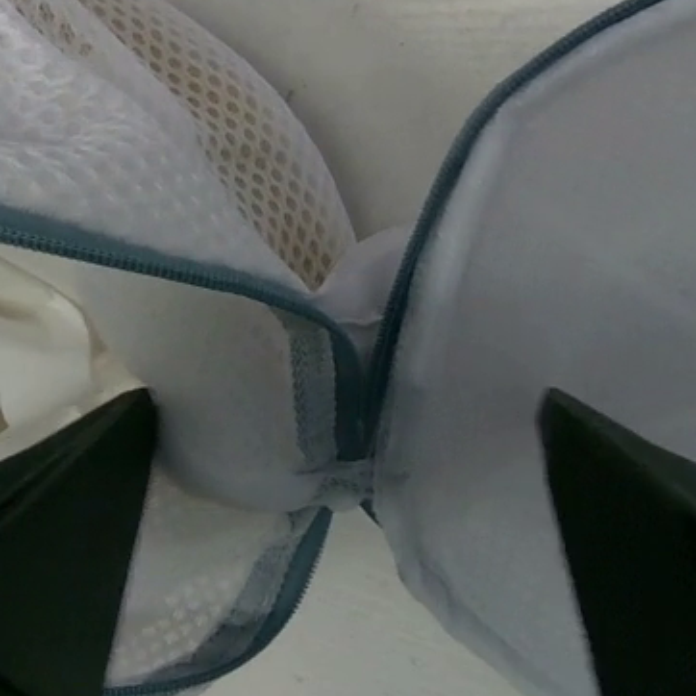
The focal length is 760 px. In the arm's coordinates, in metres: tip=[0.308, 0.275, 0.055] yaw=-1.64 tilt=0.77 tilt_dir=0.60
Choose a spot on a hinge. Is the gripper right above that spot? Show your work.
Hinge: pixel (339, 379)
Going straight down, the gripper lands at: (342, 385)
Offset right in the image ~ 0.003 m
Offset up in the image ~ 0.004 m
Image right, in the arm's axes = (cos(yaw), sin(yaw)) = (cos(-1.64), sin(-1.64)) = (-0.069, -0.998)
Image up, in the arm's axes = (-sin(yaw), cos(yaw)) = (0.998, -0.069)
Move = offset right * image right + offset up * image up = 0.003 * (-0.069, -0.998) + 0.004 * (0.998, -0.069) = (0.004, -0.003) m
Goal = tip + move = (0.308, 0.275) + (0.004, -0.003) = (0.312, 0.272) m
Length of the move = sqrt(0.004**2 + (-0.003)**2) = 0.005 m
Lined up (within 0.02 m)? 0.005 < 0.02, so yes
